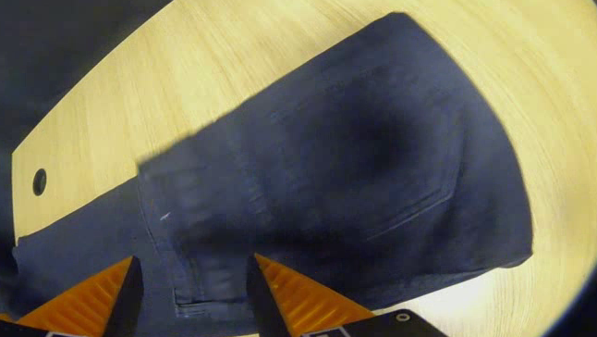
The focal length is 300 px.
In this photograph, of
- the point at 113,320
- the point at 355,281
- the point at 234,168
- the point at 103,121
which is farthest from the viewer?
the point at 103,121

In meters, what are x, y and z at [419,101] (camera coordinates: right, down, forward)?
(0.107, -0.057, 0.232)

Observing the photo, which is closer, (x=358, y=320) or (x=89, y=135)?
(x=358, y=320)

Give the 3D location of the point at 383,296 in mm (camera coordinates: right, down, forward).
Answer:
(75, 109, 206)

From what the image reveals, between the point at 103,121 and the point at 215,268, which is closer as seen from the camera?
the point at 215,268

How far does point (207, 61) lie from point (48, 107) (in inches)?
14.88

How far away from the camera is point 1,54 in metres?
0.231

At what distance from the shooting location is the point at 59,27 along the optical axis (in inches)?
10.41

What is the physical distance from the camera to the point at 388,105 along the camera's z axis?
0.239 metres

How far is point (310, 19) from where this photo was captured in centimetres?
30.2

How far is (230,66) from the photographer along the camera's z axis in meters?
0.315

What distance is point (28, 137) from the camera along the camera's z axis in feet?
1.433

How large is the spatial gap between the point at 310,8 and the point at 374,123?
0.182 m

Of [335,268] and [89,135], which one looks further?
[89,135]

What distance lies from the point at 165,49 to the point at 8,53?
25.1cm

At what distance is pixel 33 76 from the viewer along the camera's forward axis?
0.311 metres

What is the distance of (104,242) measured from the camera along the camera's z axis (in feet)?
0.956

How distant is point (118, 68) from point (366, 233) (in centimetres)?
42.3

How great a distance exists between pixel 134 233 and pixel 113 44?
0.342m

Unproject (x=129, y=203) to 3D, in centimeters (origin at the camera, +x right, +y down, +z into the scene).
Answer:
(-18.6, 4.9, 29.3)

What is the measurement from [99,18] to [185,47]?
14.2cm

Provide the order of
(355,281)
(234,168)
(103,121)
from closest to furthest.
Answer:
(355,281)
(234,168)
(103,121)

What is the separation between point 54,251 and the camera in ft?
1.031
